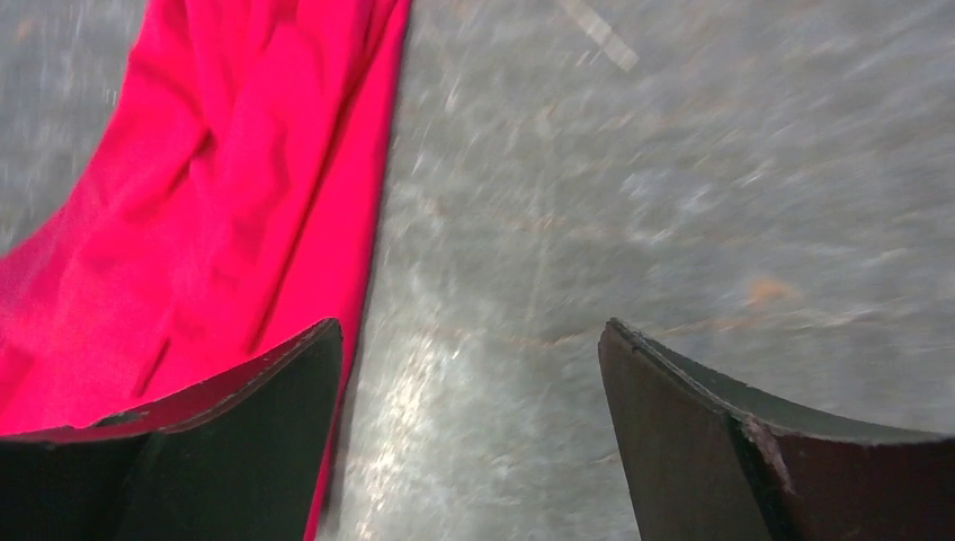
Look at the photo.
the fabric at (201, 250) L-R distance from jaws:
6.1 inches left
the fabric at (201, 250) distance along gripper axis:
4.0 inches
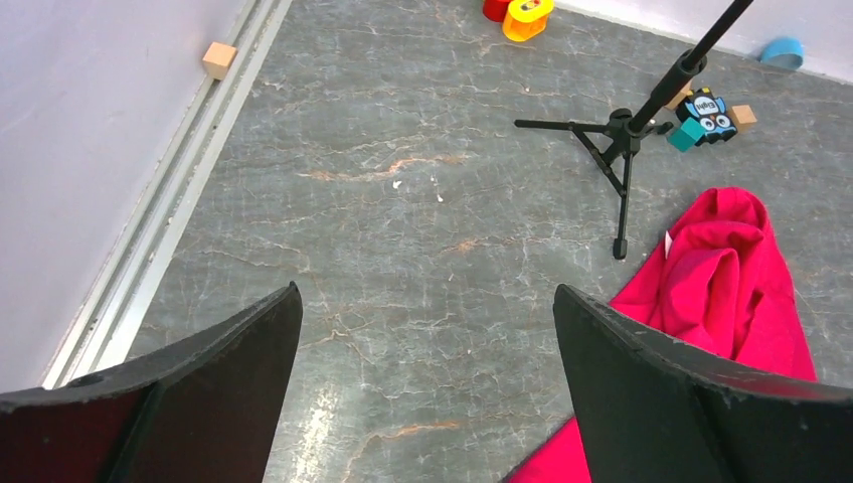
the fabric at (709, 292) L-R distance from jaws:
10.4 inches right
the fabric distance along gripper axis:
5.5 inches
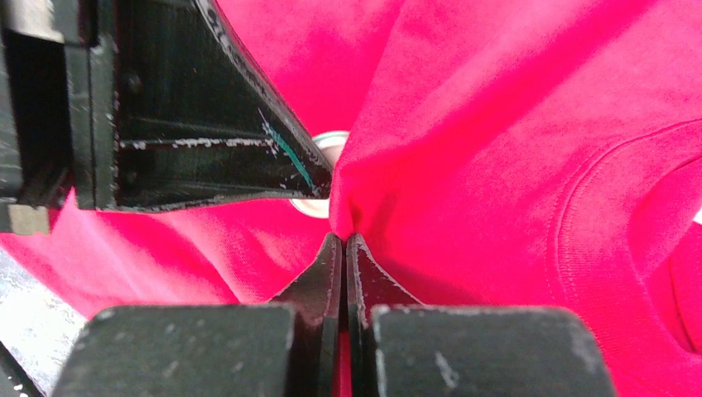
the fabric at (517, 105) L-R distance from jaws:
3.0 inches right
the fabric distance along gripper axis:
1.9 inches
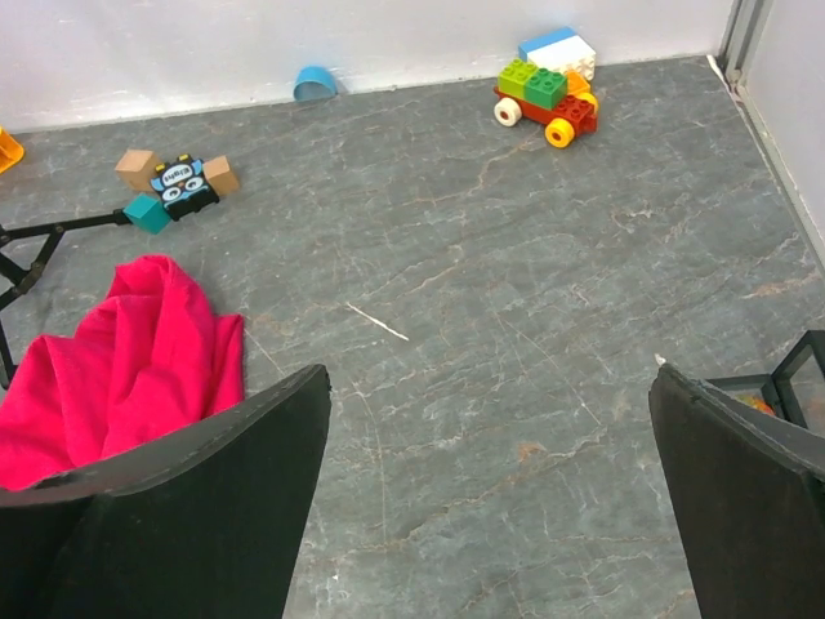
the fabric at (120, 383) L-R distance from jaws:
10.9 inches left
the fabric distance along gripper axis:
5.4 inches
